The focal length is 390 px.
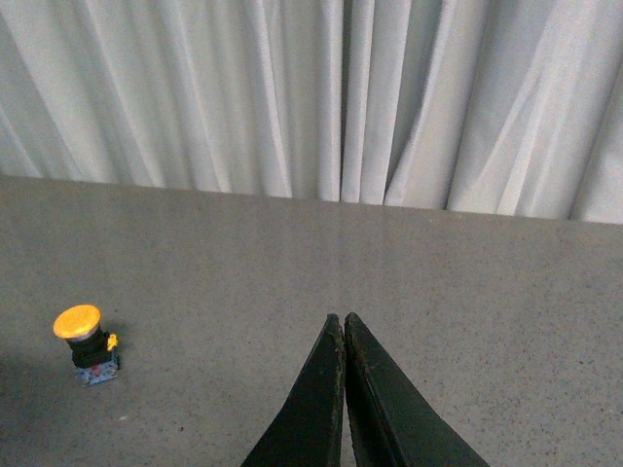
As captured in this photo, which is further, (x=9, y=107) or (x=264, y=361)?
(x=9, y=107)

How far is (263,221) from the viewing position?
2.009ft

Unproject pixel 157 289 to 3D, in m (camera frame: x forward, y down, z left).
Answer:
(0.476, 0.063, 0.190)

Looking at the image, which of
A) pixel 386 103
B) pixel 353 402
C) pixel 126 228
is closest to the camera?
pixel 353 402

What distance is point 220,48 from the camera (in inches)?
23.44

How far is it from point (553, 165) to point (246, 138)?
48.0 centimetres

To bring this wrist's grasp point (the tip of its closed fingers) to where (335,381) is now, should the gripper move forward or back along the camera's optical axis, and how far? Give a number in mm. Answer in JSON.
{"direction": "back", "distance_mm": 28}

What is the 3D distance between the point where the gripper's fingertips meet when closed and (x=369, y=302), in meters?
0.354

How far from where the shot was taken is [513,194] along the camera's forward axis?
0.576 metres

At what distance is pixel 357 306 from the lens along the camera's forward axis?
0.438 meters

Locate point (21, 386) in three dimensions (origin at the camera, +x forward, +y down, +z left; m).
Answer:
(0.358, 0.139, 0.270)

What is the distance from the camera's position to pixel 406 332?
0.404m

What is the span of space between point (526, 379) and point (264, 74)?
0.500m

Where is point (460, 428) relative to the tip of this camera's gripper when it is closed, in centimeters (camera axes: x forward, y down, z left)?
(21.1, 13.2, -11.3)

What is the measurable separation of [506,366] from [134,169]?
2.245 ft

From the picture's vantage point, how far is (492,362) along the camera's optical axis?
1.203 feet

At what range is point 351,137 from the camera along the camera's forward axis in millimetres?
592

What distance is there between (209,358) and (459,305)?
27.6cm

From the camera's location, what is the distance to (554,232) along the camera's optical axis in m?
0.559

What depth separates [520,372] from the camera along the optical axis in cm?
35.6

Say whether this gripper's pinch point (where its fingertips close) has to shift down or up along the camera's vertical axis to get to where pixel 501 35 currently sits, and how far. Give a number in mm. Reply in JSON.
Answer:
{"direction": "up", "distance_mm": 266}

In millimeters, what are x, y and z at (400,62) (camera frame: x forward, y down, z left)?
(503, -229, -116)

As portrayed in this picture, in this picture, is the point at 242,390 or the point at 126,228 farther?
the point at 126,228

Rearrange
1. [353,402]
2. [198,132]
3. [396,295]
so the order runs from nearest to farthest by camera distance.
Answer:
[353,402] < [396,295] < [198,132]

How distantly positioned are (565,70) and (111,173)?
0.780 m

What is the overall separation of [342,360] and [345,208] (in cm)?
56.7

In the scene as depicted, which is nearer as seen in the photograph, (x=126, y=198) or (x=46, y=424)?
(x=46, y=424)
